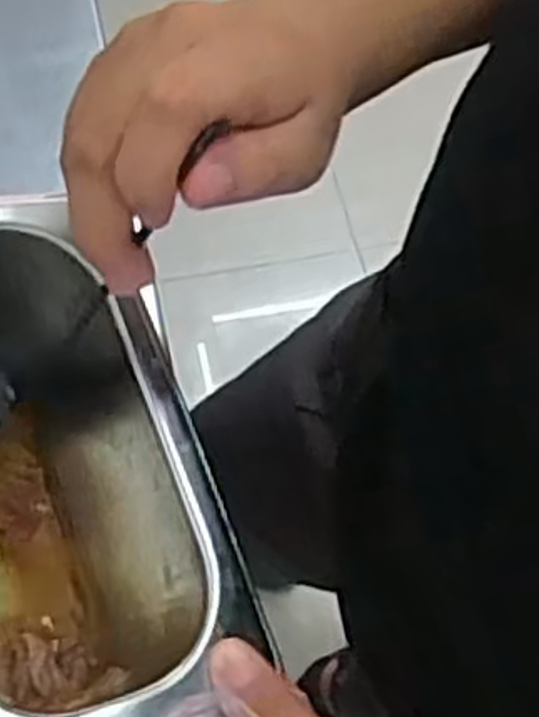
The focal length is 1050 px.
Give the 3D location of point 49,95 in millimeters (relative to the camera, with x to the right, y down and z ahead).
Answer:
(-110, -132, 506)

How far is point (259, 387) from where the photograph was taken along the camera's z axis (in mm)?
750

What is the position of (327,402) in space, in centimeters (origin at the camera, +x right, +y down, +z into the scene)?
(2.8, 2.1, 54.3)

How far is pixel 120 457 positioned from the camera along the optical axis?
15.78 inches

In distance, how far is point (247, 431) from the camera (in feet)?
2.46

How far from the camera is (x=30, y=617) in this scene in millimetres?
382

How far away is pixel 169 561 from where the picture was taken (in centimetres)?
34.7

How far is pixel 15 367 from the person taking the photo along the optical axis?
1.306ft

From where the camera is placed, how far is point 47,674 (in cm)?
37.2

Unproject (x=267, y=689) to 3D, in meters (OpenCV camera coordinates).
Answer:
(-0.002, 0.091, 0.311)

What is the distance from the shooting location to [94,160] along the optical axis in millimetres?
265

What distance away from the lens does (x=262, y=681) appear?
1.025 feet
